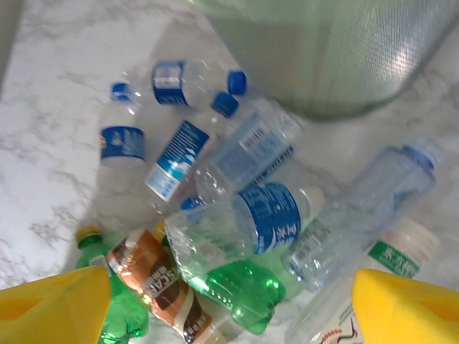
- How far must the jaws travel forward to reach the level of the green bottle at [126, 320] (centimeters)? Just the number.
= 15.3
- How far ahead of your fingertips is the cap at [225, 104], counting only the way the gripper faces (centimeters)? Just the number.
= 26.9
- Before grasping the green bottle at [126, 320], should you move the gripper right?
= No
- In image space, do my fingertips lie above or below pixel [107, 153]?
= Below
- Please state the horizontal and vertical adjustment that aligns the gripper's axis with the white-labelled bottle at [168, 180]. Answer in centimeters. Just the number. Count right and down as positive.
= -7.3, 6.9
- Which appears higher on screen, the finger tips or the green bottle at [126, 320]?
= The finger tips
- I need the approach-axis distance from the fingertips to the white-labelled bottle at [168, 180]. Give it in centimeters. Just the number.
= 21.9
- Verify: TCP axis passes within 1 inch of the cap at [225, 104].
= Yes
